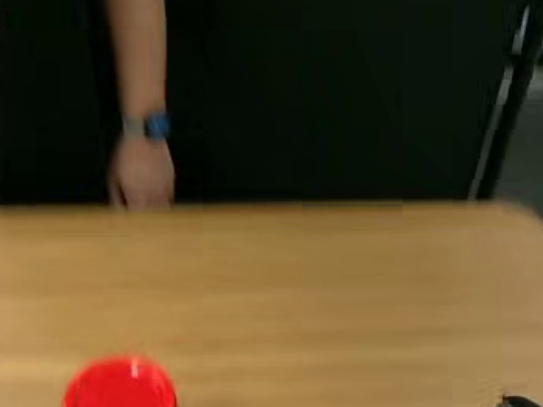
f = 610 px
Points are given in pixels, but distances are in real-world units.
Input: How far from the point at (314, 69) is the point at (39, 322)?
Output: 59 cm.
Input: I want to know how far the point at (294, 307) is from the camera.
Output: 57 cm.
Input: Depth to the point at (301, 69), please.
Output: 94 cm.
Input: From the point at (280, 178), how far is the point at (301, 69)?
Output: 19 cm.
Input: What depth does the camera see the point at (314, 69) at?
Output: 95 cm.
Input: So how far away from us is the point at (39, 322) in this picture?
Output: 52 cm.
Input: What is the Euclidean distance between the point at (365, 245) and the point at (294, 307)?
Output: 14 cm.
